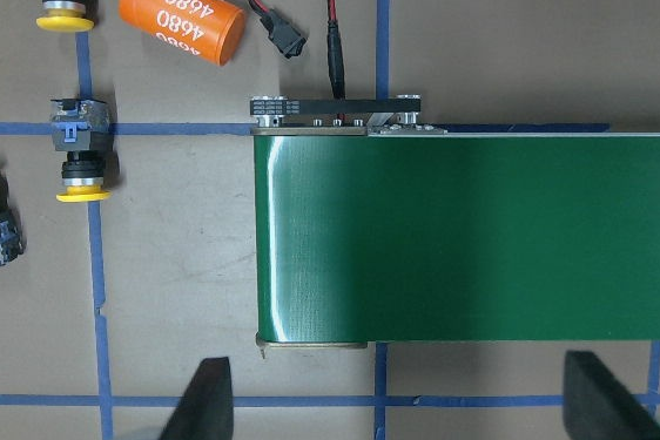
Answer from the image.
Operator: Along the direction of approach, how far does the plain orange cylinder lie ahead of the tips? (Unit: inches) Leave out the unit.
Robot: 9.6
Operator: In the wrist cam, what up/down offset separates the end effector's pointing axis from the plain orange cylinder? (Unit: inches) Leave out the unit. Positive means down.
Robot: -5.9
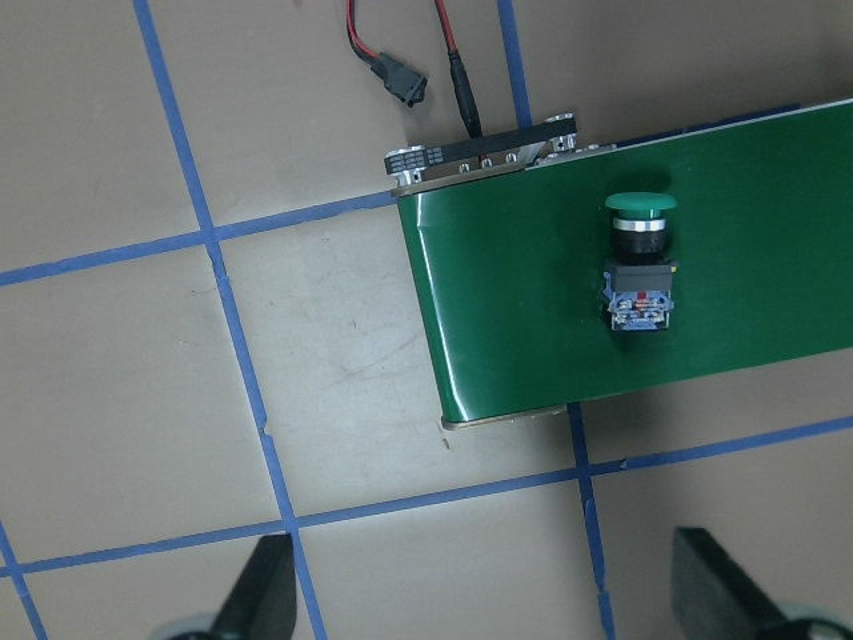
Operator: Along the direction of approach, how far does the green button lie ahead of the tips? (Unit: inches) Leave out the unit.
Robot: 8.1
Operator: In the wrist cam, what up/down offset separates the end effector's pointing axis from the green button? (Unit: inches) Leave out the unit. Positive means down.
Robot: -4.0
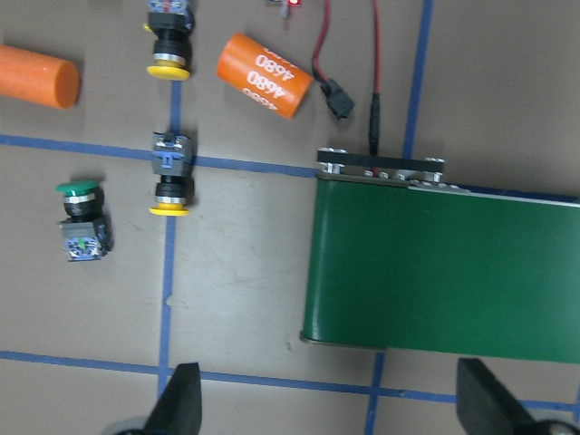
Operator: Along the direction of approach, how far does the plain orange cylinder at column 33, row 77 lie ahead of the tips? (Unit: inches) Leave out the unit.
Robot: 9.1
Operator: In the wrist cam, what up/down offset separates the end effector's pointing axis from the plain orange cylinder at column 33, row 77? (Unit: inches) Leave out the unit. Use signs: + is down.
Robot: -6.3
